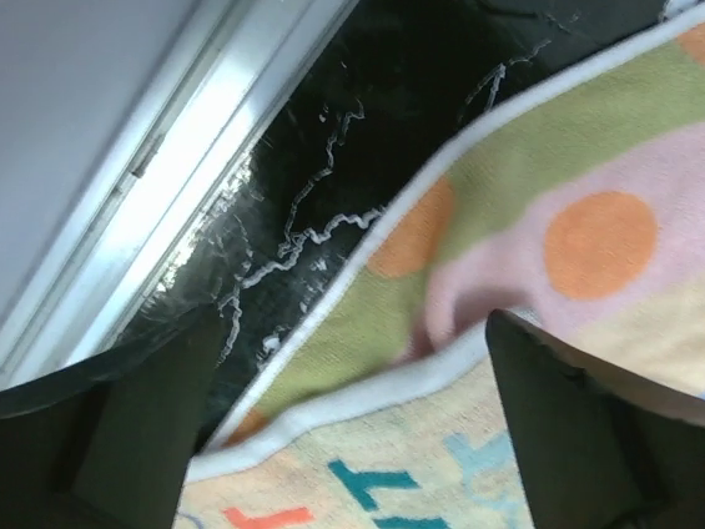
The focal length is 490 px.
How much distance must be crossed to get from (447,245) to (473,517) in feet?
0.459

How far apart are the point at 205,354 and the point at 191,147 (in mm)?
80

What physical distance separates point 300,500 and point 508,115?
0.640ft

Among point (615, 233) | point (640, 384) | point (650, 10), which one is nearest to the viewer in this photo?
point (640, 384)

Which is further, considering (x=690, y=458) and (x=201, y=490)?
(x=201, y=490)

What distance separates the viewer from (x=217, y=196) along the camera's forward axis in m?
0.186

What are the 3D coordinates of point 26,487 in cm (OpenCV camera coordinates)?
(-4.4, 3.0, 6.7)

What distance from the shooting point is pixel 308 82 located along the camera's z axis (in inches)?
6.67

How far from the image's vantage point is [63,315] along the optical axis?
204 millimetres

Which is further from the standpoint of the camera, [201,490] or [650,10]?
[201,490]

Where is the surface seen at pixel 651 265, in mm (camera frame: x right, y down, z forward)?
(119, 0, 190)

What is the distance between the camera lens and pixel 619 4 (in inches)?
6.19

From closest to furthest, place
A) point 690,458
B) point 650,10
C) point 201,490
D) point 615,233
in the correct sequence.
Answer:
point 690,458 → point 650,10 → point 615,233 → point 201,490

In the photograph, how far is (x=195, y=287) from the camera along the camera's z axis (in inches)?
7.92

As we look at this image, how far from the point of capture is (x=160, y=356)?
0.110 meters

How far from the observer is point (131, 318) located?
0.207 meters

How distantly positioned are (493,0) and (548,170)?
0.204ft

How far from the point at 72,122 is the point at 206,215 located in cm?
5.6

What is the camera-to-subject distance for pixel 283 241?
19.2cm

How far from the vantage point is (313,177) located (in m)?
0.182

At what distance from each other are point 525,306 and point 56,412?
0.170 metres

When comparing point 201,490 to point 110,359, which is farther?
point 201,490

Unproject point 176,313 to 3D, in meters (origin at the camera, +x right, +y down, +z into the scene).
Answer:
(-0.074, 0.021, 0.207)
